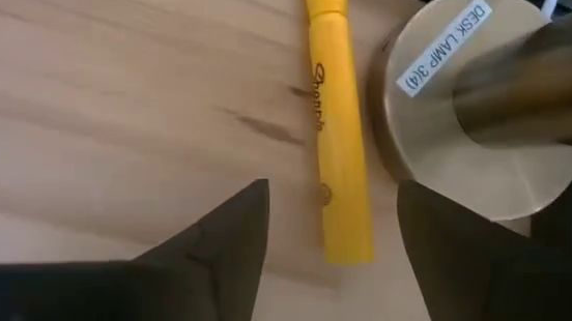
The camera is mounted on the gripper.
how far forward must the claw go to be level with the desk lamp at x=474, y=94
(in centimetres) Around 3.1 cm.
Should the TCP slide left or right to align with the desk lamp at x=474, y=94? Right.
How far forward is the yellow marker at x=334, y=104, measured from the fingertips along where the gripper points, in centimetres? Around 2.9 cm.
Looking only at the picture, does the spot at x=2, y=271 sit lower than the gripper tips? Yes.
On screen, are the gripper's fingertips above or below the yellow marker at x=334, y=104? Below.
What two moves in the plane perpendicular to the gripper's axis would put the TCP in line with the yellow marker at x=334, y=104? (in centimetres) Right: 0.1 cm and up: 2.2 cm.
